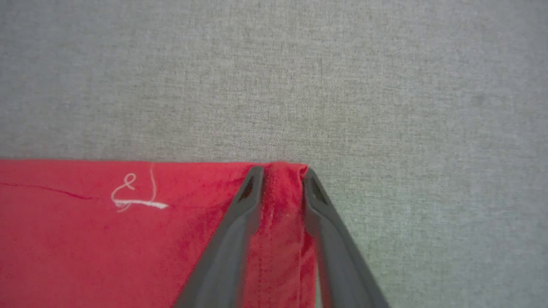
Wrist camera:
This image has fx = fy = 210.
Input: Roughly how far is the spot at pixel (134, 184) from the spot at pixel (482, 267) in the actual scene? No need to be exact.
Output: 17 cm
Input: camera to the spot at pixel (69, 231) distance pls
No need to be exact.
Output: 9 cm
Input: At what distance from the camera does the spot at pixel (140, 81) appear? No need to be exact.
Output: 10 cm
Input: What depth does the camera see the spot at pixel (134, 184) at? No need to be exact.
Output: 9 cm
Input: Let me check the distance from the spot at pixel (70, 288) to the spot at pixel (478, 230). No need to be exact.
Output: 19 cm
